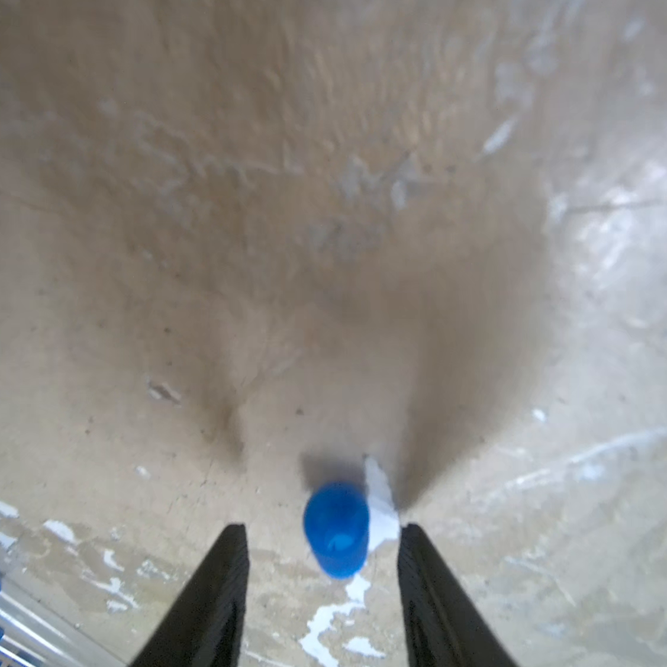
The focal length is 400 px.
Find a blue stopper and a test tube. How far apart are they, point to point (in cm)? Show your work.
Blue stopper: at (337, 514), depth ≈ 9.6 cm
Test tube: at (44, 635), depth ≈ 26.4 cm
Offset in the image plane ≈ 24.1 cm
Depth offset = 26.4 − 9.6 = 16.8 cm
Total distance = √(offset in the image plane² + depth offset²) = √(24.1² + 16.8²) = 29.4 cm
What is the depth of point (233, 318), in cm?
8.1
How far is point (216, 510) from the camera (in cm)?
12.4
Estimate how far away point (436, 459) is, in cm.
8.9
